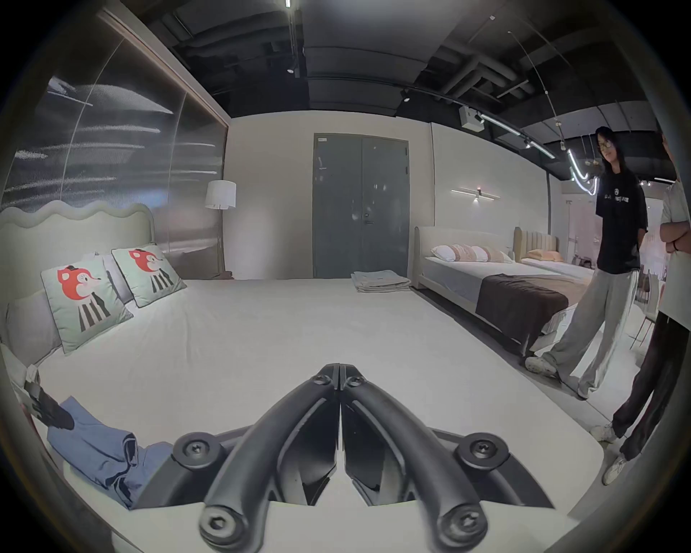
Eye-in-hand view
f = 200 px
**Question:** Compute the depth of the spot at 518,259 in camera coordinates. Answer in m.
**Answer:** 3.08m

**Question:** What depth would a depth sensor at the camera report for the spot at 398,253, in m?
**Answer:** 3.02m

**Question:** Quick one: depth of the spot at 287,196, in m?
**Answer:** 2.67m

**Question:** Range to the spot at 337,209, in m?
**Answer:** 2.79m

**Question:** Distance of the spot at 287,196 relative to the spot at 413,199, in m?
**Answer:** 1.86m

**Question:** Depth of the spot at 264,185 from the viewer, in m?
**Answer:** 2.59m

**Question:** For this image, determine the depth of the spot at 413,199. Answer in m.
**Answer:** 2.86m

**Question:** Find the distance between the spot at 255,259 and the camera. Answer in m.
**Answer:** 2.79m

